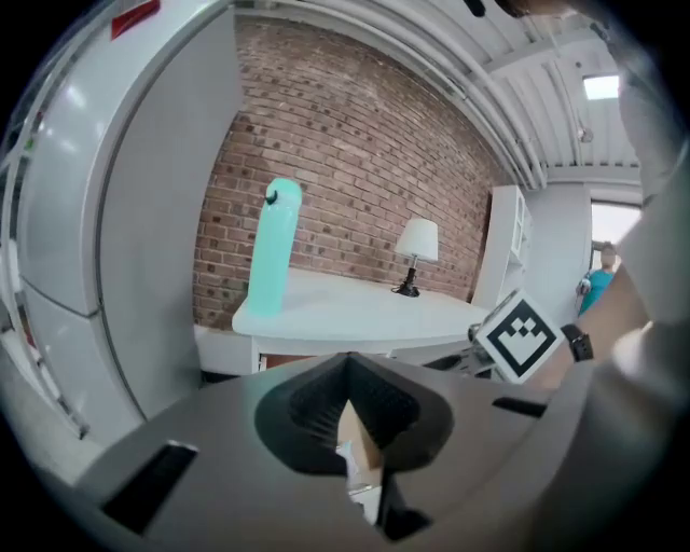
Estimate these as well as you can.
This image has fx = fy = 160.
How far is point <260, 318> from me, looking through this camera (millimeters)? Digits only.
245
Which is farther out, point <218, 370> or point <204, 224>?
point <218, 370>
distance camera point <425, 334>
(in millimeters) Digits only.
337
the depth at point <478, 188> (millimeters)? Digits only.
1213
